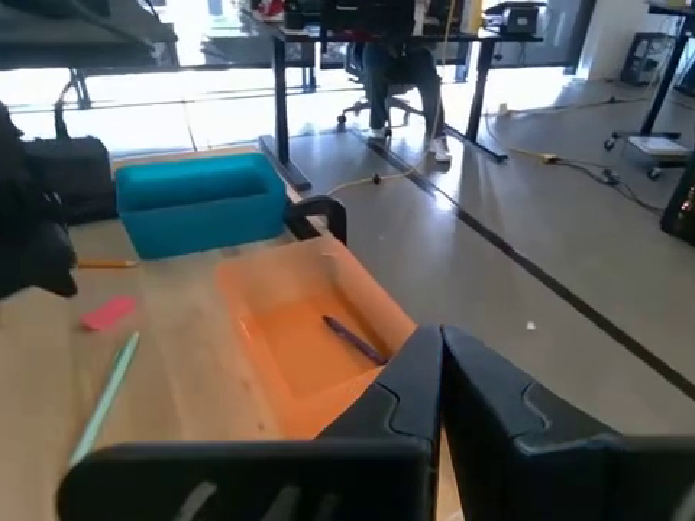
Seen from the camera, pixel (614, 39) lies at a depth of 181.1 in.
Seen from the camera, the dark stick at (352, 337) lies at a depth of 18.2 in.
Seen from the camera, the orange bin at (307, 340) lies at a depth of 18.5 in.
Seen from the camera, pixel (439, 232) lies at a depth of 91.5 in.
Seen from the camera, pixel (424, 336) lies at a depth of 3.7 in.
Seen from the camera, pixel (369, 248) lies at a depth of 86.0 in.
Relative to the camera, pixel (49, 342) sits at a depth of 18.2 in.
